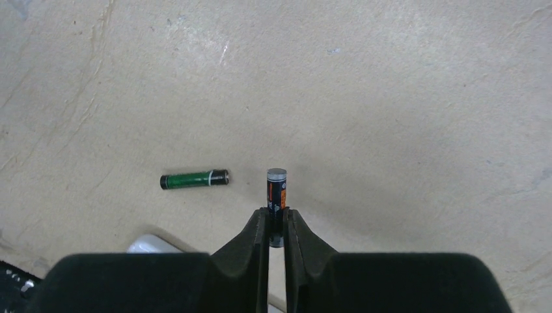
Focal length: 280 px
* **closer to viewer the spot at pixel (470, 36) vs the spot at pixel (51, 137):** The spot at pixel (470, 36)
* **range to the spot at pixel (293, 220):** 0.115 m
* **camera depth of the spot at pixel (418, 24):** 0.158 m
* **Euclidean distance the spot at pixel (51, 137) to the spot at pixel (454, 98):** 0.256 m
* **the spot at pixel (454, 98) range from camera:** 0.166 m
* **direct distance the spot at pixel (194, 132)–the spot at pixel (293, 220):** 0.097 m
